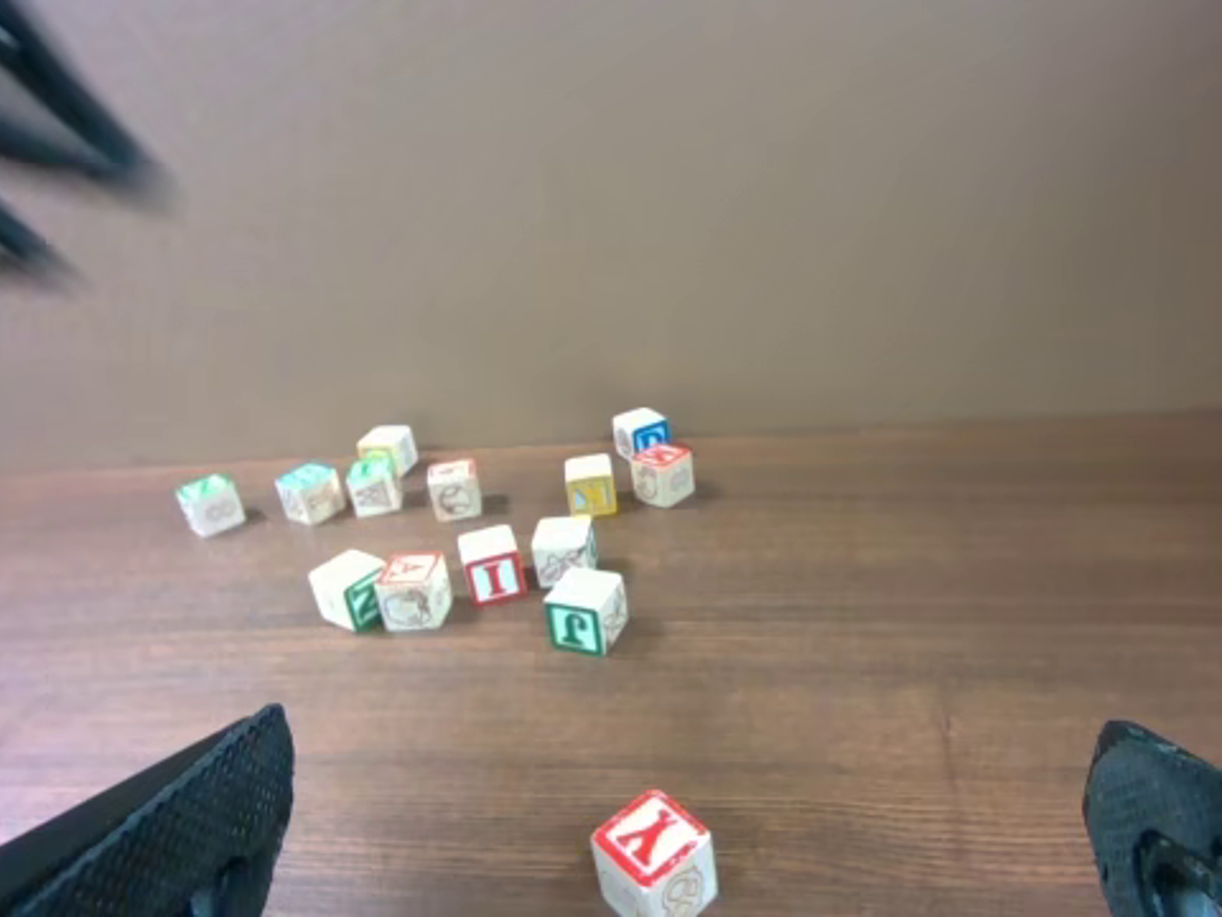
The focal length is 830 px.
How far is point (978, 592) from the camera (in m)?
0.43
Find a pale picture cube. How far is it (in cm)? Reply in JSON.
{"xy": [655, 841], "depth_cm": 27.1}
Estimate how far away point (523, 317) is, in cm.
61.4
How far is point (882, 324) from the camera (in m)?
0.60
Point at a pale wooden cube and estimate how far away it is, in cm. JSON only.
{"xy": [411, 587], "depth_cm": 43.5}
